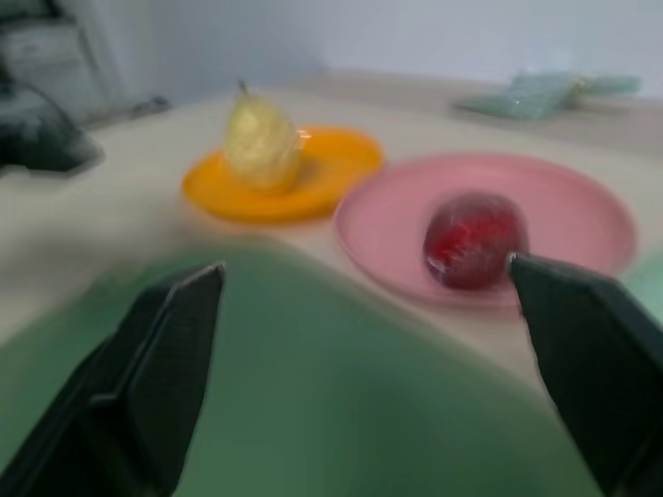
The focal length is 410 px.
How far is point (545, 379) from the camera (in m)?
0.084
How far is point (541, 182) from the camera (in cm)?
32.6
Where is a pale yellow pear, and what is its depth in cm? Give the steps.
Position in the image: (263, 142)
Edges: (249, 185), (277, 107)
Size in the image = sqrt((277 - 249)**2 + (185 - 107)**2) = 83 px
True size ~ 7.2 cm
Distance from the camera = focal length * true size / size in the image = 410 * 7.2 / 83 = 35.6 cm
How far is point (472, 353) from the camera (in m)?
0.206
